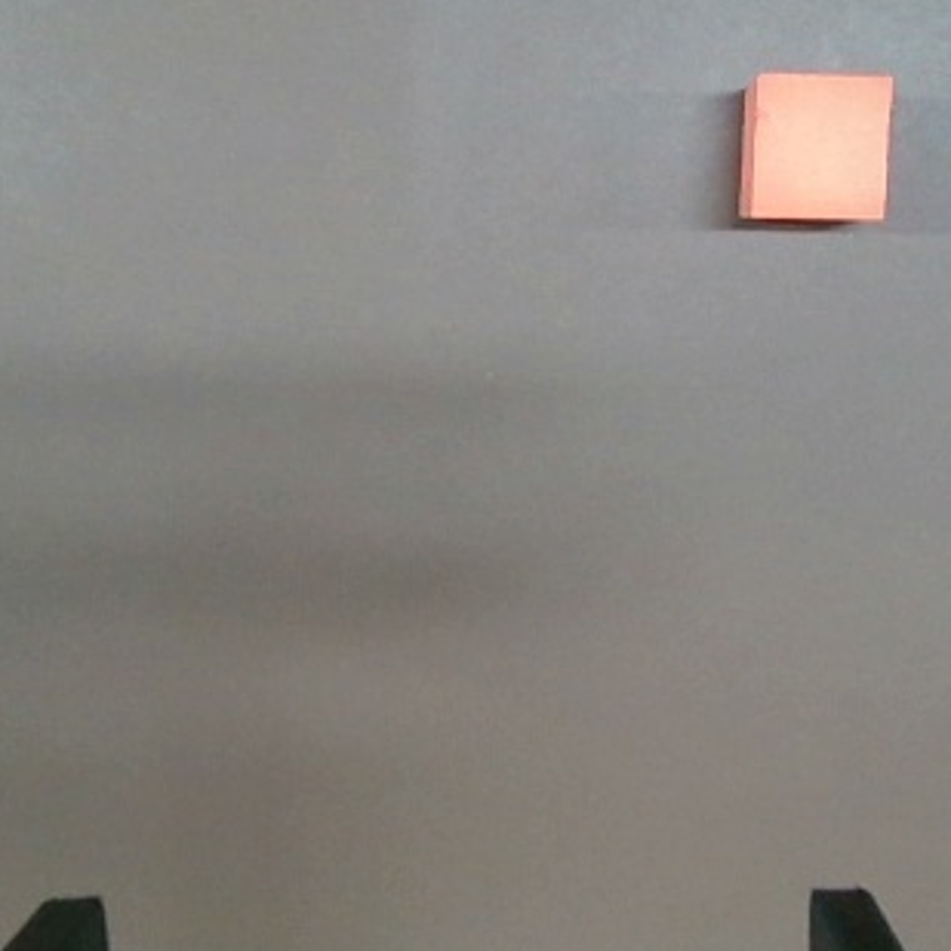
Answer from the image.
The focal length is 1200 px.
How broad is the orange block at (817, 130) (millimeters)? Reply in plain English.
Maybe 64mm.
